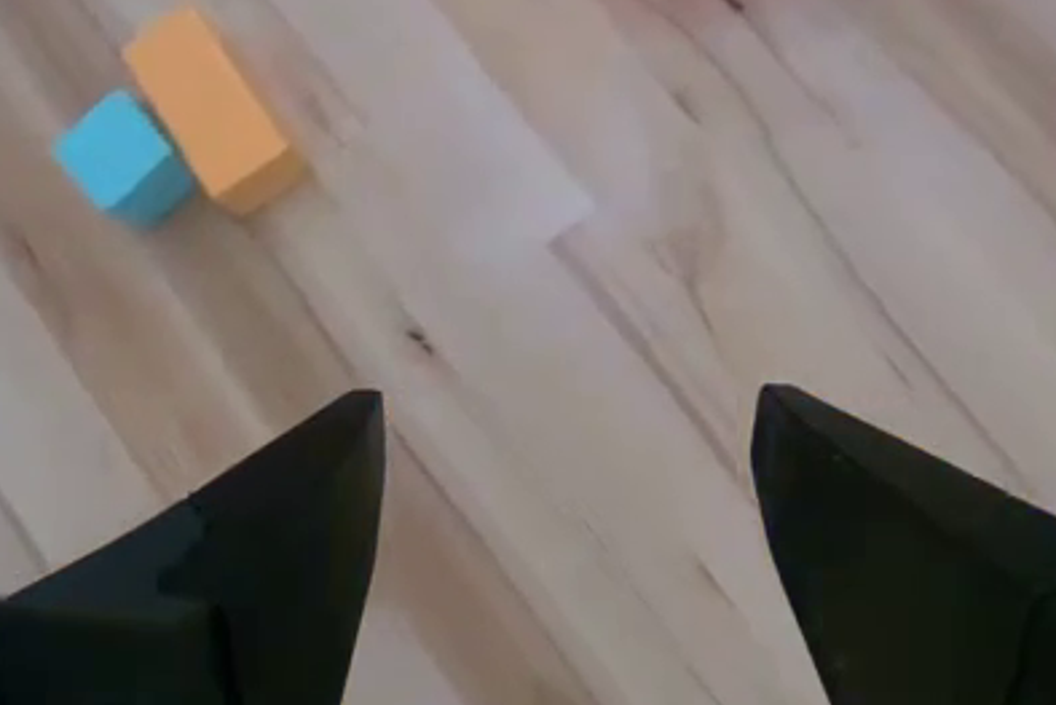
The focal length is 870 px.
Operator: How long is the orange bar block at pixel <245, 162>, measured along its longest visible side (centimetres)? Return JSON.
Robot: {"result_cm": 6.7}
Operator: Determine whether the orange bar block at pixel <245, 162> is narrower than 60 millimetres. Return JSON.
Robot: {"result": true}
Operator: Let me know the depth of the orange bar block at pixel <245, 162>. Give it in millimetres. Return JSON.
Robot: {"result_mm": 270}
